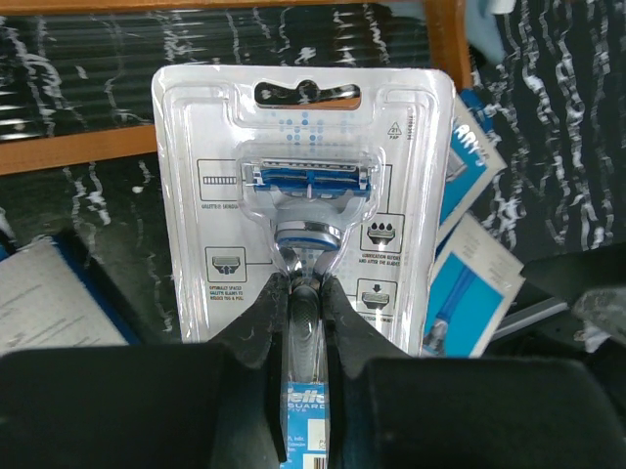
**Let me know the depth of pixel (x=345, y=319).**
4.0 inches.

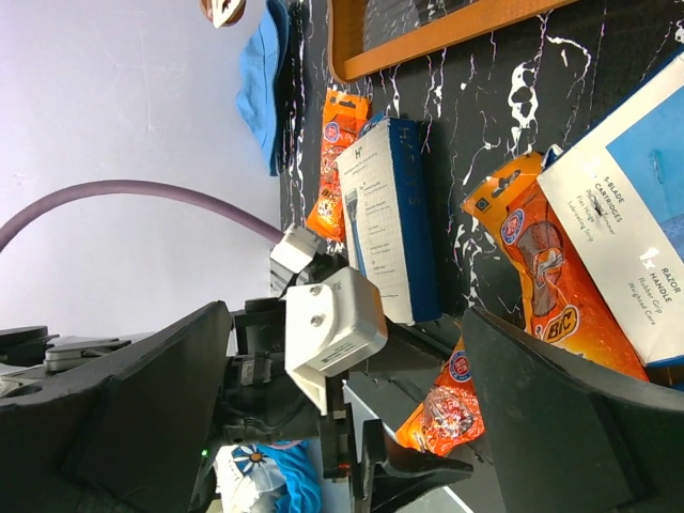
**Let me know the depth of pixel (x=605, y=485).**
2.7 inches.

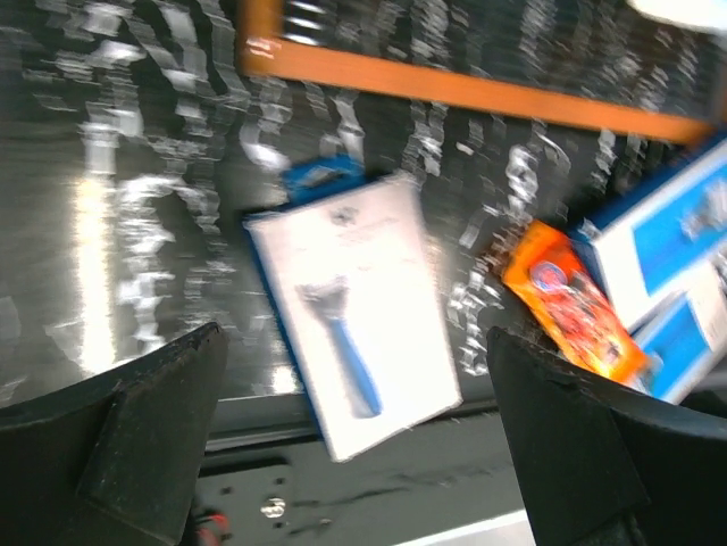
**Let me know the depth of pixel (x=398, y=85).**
11.7 inches.

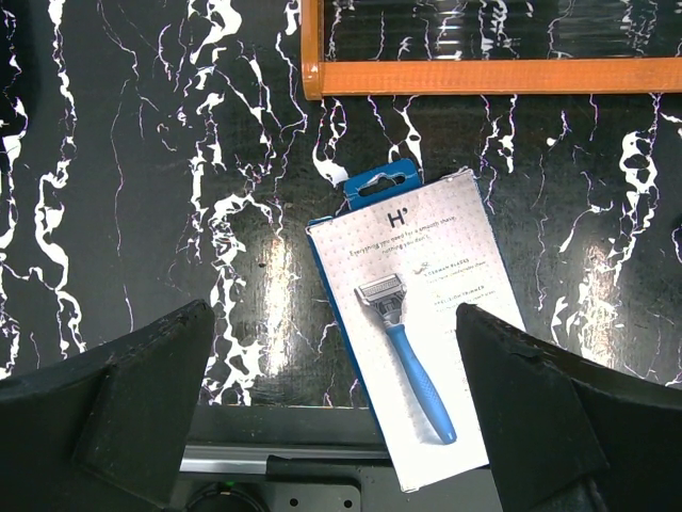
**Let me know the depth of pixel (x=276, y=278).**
12.1 inches.

